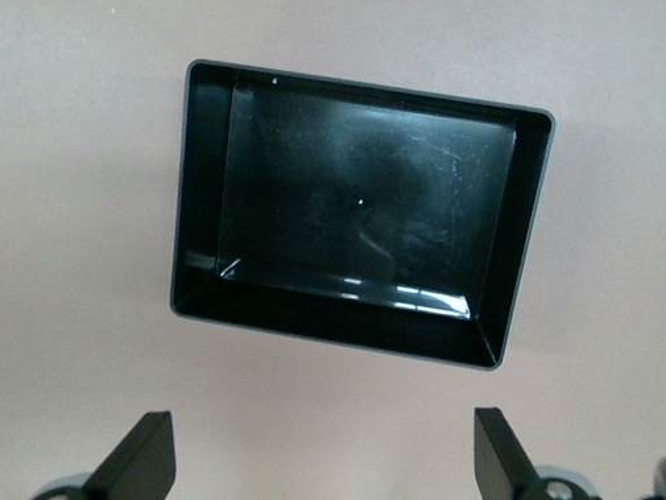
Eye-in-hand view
depth reading for the surface at column 261, row 277	0.584 m
the surface at column 422, row 218 z-depth	0.542 m
measured depth of the surface at column 489, row 136	0.511 m
